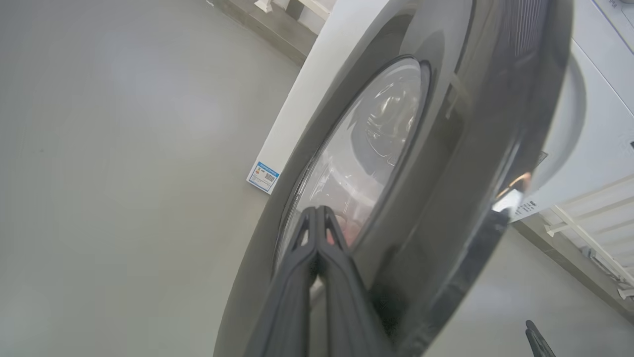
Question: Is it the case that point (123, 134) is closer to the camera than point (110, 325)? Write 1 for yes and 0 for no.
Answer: 0

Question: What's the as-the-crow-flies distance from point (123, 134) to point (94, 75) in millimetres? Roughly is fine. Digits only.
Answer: 244

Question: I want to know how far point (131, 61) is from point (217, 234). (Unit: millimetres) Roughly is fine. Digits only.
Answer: 696

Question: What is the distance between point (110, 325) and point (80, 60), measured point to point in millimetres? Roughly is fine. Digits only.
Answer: 793

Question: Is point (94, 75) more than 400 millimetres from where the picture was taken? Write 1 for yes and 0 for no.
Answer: 1

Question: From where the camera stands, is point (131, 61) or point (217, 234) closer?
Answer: point (217, 234)

